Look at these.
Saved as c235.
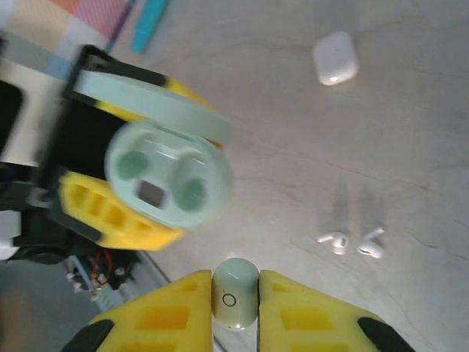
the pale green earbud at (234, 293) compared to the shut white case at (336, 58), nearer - the pale green earbud
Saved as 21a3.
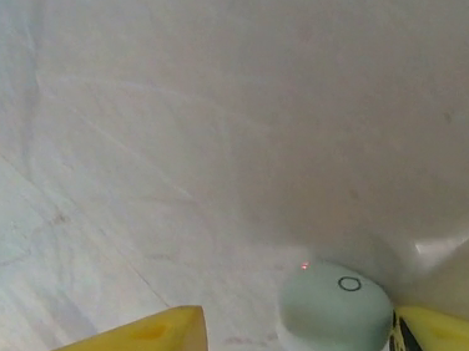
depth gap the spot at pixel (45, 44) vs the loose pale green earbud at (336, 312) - 3.7cm
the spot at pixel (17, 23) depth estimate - 12.6cm
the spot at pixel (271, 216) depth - 10.1cm
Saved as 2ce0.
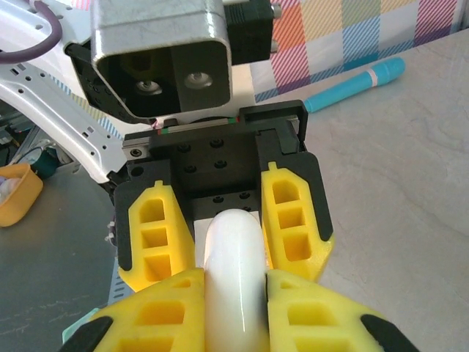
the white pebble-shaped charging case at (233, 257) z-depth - 8.8cm
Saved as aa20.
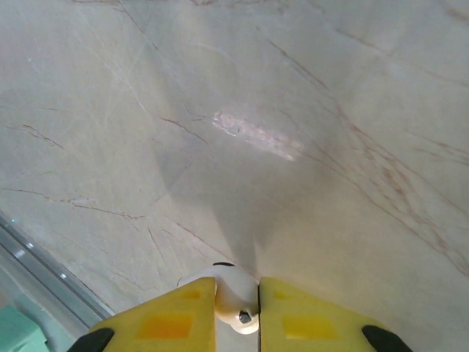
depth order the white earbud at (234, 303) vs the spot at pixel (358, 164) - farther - the white earbud at (234, 303)
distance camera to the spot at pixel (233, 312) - 9.1cm
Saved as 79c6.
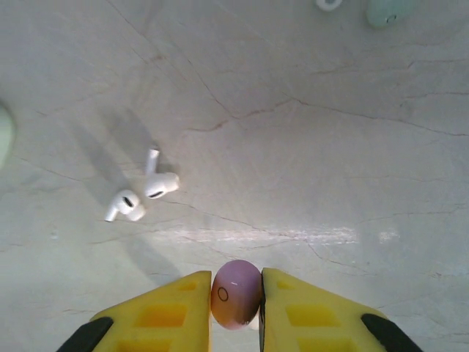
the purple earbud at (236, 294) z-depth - 8.0cm
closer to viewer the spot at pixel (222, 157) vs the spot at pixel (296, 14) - the spot at pixel (296, 14)
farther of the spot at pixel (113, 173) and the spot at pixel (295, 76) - the spot at pixel (113, 173)
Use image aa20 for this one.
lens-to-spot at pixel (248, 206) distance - 9.2cm
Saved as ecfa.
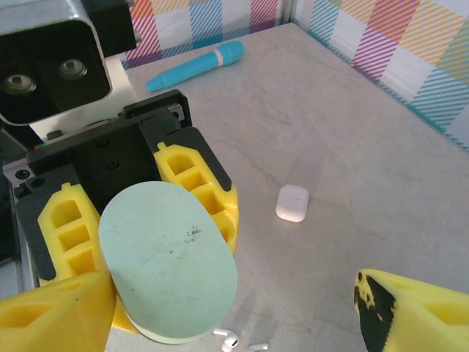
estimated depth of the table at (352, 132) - 54.3cm
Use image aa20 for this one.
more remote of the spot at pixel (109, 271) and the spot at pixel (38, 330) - the spot at pixel (38, 330)
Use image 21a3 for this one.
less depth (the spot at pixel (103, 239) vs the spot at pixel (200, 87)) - the spot at pixel (200, 87)
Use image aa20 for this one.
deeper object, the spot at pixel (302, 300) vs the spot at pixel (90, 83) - the spot at pixel (90, 83)
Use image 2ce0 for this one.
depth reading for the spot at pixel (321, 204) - 11.9cm
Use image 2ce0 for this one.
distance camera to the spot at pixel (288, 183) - 12.4cm
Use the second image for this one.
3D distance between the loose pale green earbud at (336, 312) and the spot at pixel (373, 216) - 1.8cm
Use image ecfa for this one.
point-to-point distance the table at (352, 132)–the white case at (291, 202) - 21.8cm
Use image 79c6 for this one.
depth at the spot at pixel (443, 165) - 15.4cm
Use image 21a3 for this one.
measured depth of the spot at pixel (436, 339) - 7.4cm
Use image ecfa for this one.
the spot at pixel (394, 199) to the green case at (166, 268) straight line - 46.3cm
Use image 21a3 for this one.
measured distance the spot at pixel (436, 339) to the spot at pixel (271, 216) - 3.9cm
